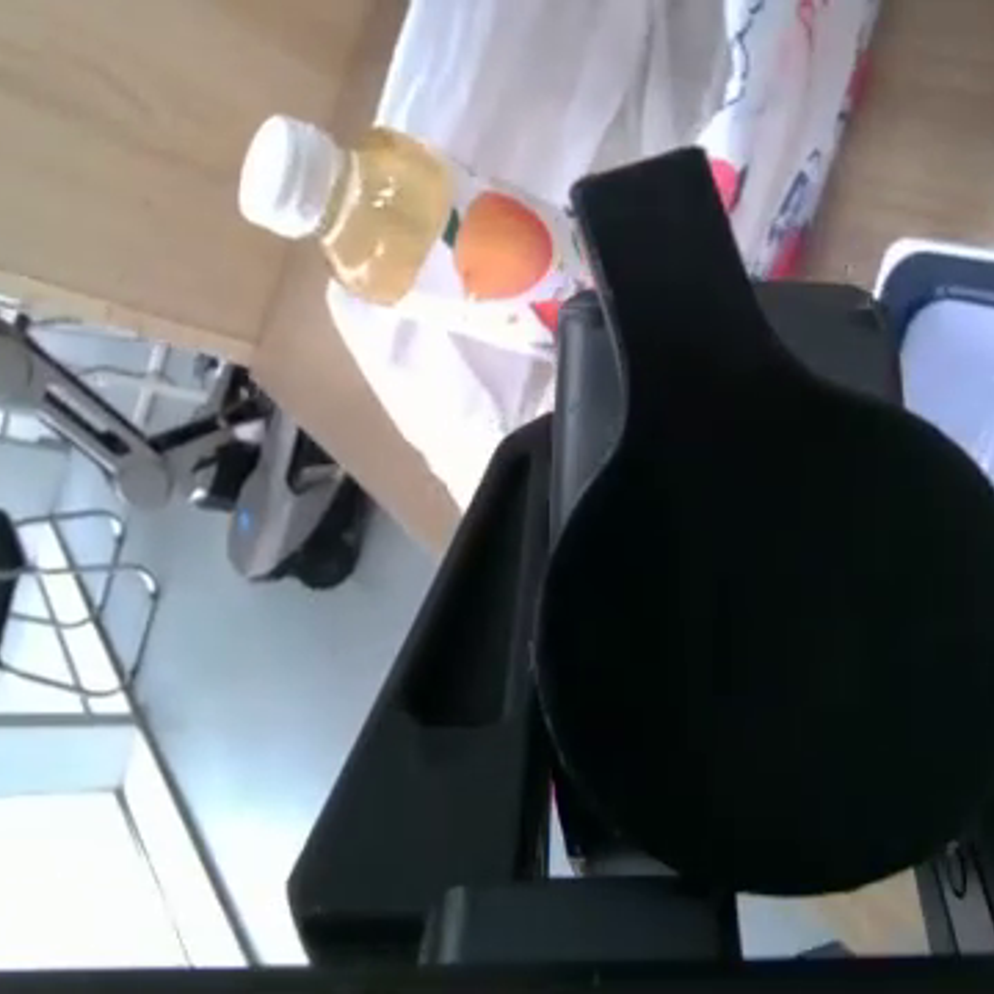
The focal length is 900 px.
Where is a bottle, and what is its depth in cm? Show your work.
Location: (448, 249)
Opposite edges: (374, 302), (444, 158)
Apparent size = √((444 - 374)² + (302 - 158)²) = 160 px
Actual size ≈ 6.0 cm
Depth = focal length · actual size / apparent size = 900 · 6.0 / 160 = 33.8 cm
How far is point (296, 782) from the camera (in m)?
2.091
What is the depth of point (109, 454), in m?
1.841
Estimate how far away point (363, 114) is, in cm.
70.6
